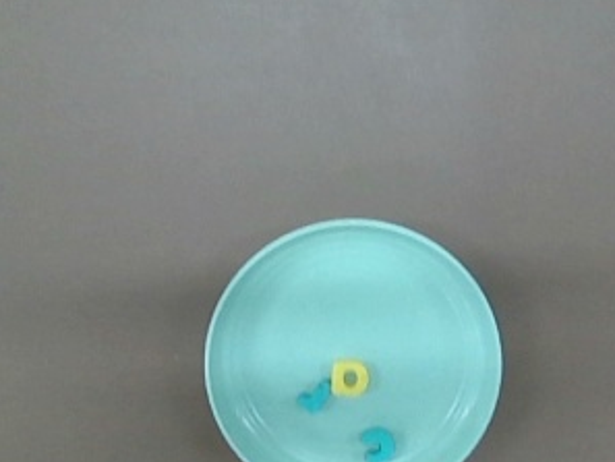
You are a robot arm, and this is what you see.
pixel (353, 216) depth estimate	54.6 centimetres.
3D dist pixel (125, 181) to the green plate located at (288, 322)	14.7 centimetres.
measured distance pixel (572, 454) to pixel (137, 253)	33.6 centimetres.
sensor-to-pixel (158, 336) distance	56.2 centimetres.
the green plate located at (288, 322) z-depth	55.3 centimetres.
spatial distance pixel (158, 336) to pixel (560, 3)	35.3 centimetres.
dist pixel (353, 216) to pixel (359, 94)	8.2 centimetres.
